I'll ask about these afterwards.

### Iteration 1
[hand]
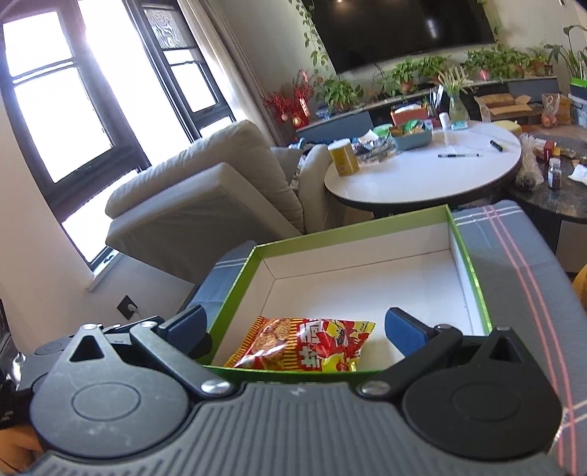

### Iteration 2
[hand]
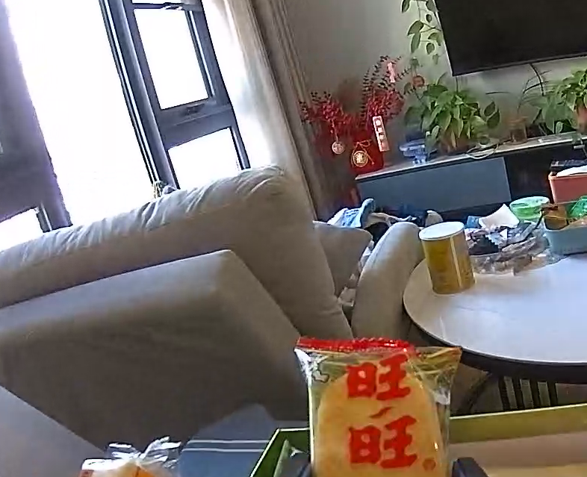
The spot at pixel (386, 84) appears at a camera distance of 2.437 metres.
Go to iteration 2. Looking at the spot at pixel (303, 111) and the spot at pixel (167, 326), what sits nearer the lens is the spot at pixel (167, 326).
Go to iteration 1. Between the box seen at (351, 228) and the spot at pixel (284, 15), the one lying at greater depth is the spot at pixel (284, 15).
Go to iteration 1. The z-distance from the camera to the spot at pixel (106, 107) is 1.097 metres.
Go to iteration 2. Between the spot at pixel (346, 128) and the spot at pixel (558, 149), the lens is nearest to the spot at pixel (558, 149).
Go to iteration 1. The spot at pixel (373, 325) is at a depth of 0.268 metres.
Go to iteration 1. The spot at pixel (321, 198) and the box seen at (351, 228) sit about 0.594 metres from each other.
